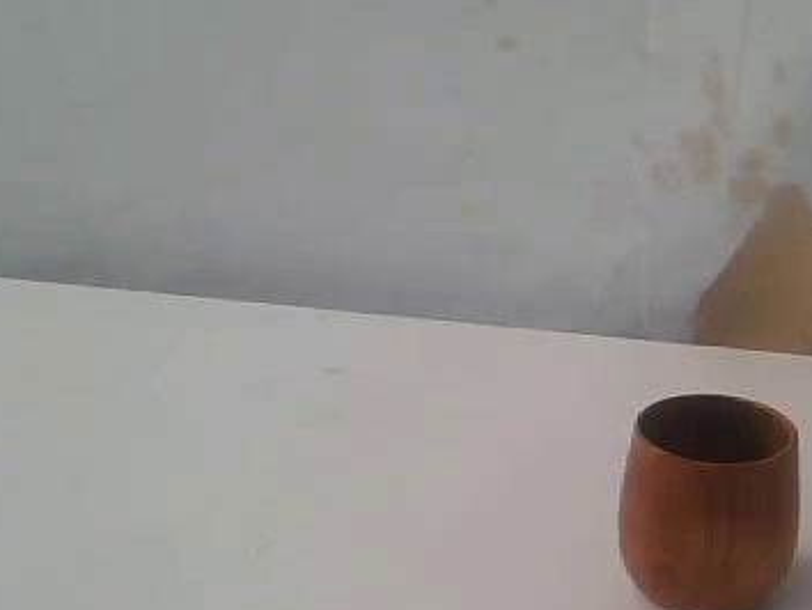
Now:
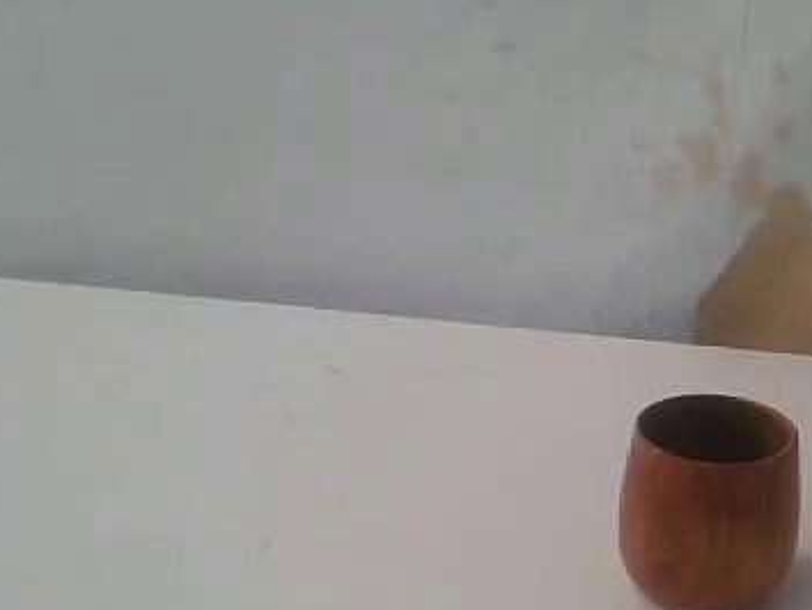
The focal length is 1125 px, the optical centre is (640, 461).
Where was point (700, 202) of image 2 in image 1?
[700, 201]
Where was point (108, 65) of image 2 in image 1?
[108, 64]
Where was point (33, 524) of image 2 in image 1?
[33, 524]
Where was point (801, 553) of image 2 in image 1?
[801, 554]
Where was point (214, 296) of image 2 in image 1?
[214, 295]
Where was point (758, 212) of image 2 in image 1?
[757, 211]
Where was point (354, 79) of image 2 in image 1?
[353, 78]
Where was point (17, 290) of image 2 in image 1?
[16, 289]
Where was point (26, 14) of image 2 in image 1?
[25, 13]
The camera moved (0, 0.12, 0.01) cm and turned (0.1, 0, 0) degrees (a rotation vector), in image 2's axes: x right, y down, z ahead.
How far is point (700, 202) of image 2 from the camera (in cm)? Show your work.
Match in image 1: (700, 201)
Lens distortion: small
With the camera's turn undone = (700, 201) rotated by (-0.1, 0, 0) degrees = (700, 203)
Disparity in y = 203 − 202 = 1 px, too small to triangulate
Depth by eye ≈ 71.9 cm
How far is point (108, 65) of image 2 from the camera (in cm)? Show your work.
Match in image 1: (108, 64)
Lens distortion: small
With the camera's turn undone = (108, 64) rotated by (-0.1, 0, 0) degrees = (108, 66)
Disparity in y = 66 − 65 = 1 px, too small to triangulate
Depth by eye ≈ 71.9 cm
